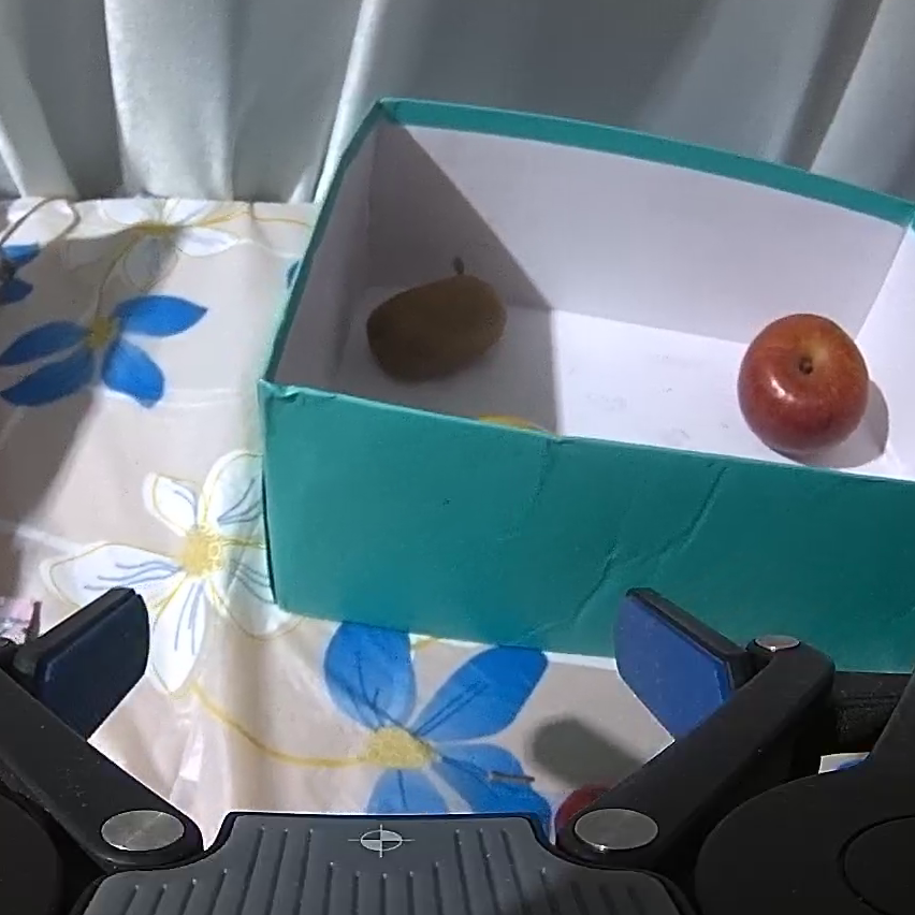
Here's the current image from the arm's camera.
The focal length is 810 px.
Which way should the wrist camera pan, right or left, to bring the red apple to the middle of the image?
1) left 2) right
2)
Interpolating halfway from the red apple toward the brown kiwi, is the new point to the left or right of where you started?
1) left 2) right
1)
